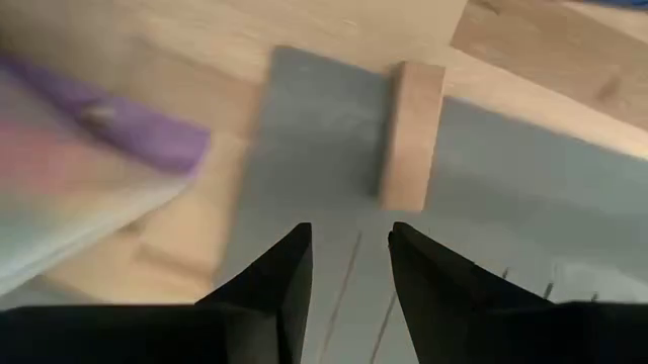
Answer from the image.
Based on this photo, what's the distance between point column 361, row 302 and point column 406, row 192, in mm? The distance separating point column 361, row 302 and point column 406, row 192 is roughly 74 mm.
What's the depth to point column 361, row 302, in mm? The z-distance from the camera to point column 361, row 302 is 200 mm.
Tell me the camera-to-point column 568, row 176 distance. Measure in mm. In camera coordinates, point column 568, row 176 has a depth of 196 mm.
